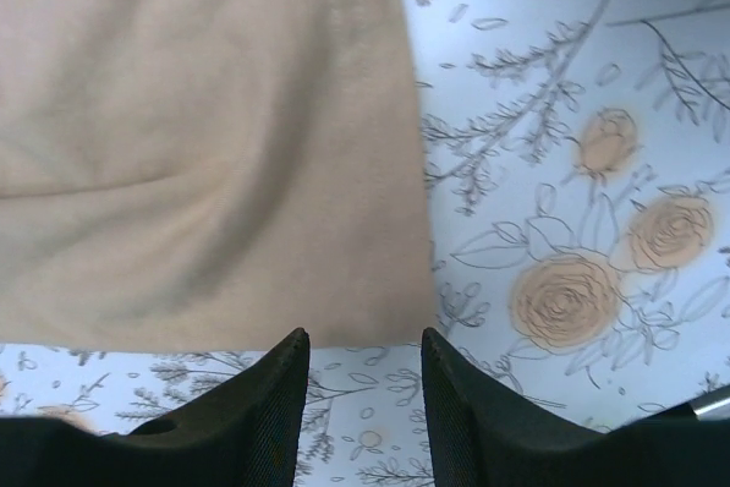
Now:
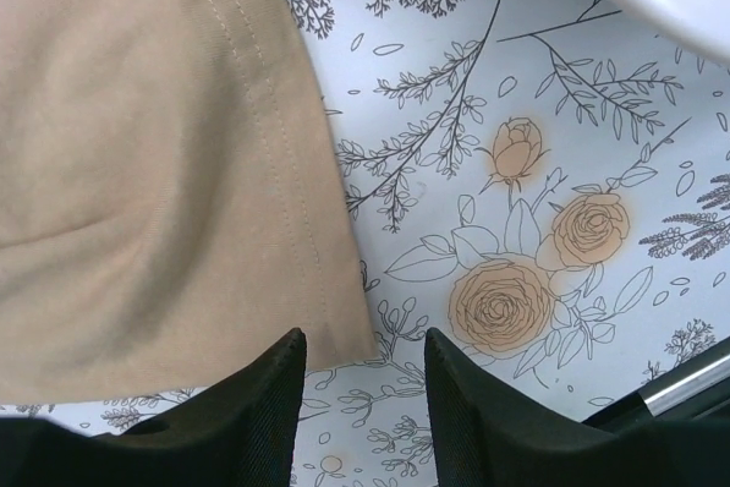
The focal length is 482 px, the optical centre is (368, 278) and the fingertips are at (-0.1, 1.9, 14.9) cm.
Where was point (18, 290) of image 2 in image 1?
[86, 237]
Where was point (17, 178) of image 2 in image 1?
[96, 123]
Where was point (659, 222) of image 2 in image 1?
out of view
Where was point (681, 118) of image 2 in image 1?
out of view
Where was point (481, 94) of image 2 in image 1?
[579, 81]
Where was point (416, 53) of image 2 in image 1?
[518, 30]
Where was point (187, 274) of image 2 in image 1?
[255, 237]
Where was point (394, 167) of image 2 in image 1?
[477, 148]
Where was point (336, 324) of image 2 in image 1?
[393, 303]
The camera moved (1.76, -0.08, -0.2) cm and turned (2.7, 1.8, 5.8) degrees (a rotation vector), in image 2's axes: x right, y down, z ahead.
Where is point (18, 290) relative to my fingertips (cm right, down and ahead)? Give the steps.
Same point in image 1: (86, 237)
Lens distortion: small
With the camera's turn undone = (86, 237) rotated by (-2.7, -1.8, -5.8) degrees = (64, 289)
Disparity in x = 64 − 18 = 46 px
Pixels from centre = 64 − 368 = -304 px
Depth = (focal length × move right − pixels from centre × move ahead) / disparity = (482 × 1.76 − (-304) × (-0.2)) / 46 = (848.32 − 60.8) / 46 = 787.52 / 46 = 17.1 cm
Right of the camera ≈ -12.6 cm
Down from the camera ≈ 0.4 cm
From the fingertips = (right, down, depth) − fingertips = (-12.6, 0.4, 17.1) − (-0.1, 1.9, 14.9) = (-12.5, -1.5, 2.2) cm
Would the fingertips close on that exact spot? no
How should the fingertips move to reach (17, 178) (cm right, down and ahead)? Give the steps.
Same point in image 1: (96, 123)
Lens distortion: small
With the camera's turn undone = (96, 123) rotated by (-2.7, -1.8, -5.8) degrees = (66, 174)
Disparity in x = 66 − 17 = 49 px
Pixels from centre = 66 − 368 = -302 px
Depth = (focal length × move right − pixels from centre × move ahead) / disparity = (482 × 1.76 − (-302) × (-0.2)) / 49 = (848.32 − 60.4) / 49 = 787.92 / 49 = 16.1 cm
Right of the camera ≈ -11.9 cm
Down from the camera ≈ -3.4 cm
From the fingertips = (right, down, depth) − fingertips = (-11.9, -3.4, 16.1) − (-0.1, 1.9, 14.9) = (-11.8, -5.3, 1.2) cm
Would the fingertips close on that exact spot? no
